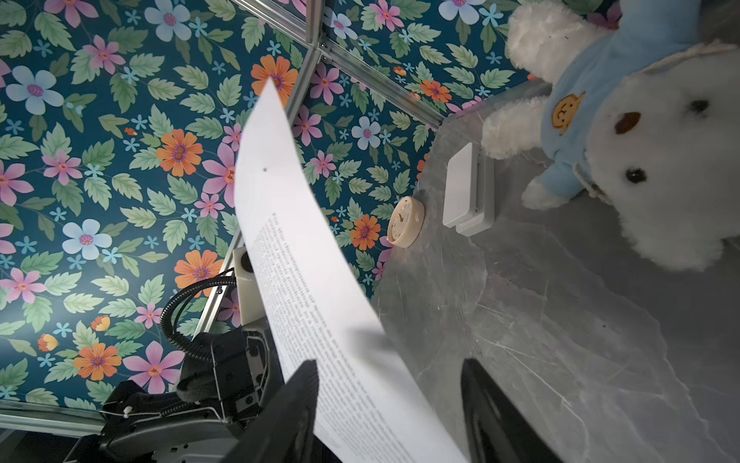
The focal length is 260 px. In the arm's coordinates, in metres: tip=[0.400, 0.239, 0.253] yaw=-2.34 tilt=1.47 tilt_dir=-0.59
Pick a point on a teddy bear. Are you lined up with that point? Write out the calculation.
Teddy bear: pixel (633, 126)
Spot straight below the gripper: below the picture
Gap right in the picture: about 0.122 m
Gap up in the picture: about 0.142 m
Picture right, in the arm's axes = (cos(yaw), sin(yaw)) = (cos(-2.34), sin(-2.34)) = (-0.696, -0.718)
Picture up, in the arm's axes = (-sin(yaw), cos(yaw)) = (0.718, -0.696)
Move = gap right * picture right + gap up * picture up = 0.122 * (-0.696, -0.718) + 0.142 * (0.718, -0.696) = (0.017, -0.186) m
Target = tip + move = (0.400, 0.239) + (0.017, -0.186) = (0.417, 0.053) m
Distance to move = sqrt(0.017^2 + (-0.186)^2) = 0.187 m
Lined up (within 0.02 m)? 0.187 >= 0.02, so no
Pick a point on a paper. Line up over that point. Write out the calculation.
Paper: pixel (314, 315)
Spot straight below the gripper: below the picture
Gap right in the picture: about -0.024 m
Gap up in the picture: about 0.027 m
Picture right, in the arm's axes = (cos(yaw), sin(yaw)) = (cos(-2.34), sin(-2.34)) = (-0.696, -0.718)
Picture up, in the arm's axes = (-sin(yaw), cos(yaw)) = (0.718, -0.696)
Move = gap right * picture right + gap up * picture up = -0.024 * (-0.696, -0.718) + 0.027 * (0.718, -0.696) = (0.036, -0.002) m
Target = tip + move = (0.400, 0.239) + (0.036, -0.002) = (0.436, 0.237) m
Distance to move = sqrt(0.036^2 + (-0.002)^2) = 0.036 m
Lined up before moving (within 0.02 m)? 0.036 >= 0.02, so no
